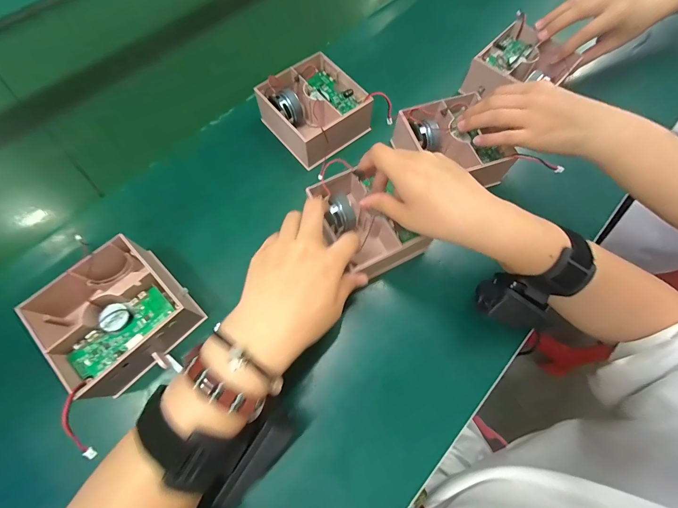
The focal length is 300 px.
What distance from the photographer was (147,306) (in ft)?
0.879

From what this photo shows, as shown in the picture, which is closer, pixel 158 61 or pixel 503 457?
pixel 503 457

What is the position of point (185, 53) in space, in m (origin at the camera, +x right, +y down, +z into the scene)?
(-0.387, -0.506, 0.763)

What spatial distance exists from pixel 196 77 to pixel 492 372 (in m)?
0.931

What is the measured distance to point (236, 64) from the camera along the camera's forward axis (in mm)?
811

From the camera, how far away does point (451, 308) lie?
344 millimetres

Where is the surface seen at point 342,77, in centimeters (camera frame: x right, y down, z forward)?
(0.5, -21.2, 36.3)

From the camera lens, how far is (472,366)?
32.5 cm

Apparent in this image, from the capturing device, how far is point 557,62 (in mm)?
381

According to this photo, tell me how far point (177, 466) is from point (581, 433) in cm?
36.0

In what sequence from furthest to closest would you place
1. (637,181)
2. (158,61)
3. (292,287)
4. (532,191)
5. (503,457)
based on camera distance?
1. (158,61)
2. (532,191)
3. (503,457)
4. (637,181)
5. (292,287)

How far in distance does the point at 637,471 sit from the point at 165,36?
1078 millimetres

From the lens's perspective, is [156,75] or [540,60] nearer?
[540,60]

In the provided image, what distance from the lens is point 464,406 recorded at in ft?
1.039

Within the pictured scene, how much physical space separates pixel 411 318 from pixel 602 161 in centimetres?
24.0

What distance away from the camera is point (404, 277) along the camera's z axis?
1.181 ft

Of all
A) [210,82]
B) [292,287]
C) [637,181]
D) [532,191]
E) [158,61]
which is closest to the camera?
[292,287]

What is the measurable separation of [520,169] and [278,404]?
1.229 feet

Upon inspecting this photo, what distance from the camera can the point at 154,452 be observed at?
172 mm

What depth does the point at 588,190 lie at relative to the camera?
33.5cm

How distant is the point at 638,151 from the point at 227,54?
88.4cm

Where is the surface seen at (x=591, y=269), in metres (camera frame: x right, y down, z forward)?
(0.201, 0.013, 0.239)

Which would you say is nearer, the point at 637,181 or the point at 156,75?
the point at 637,181
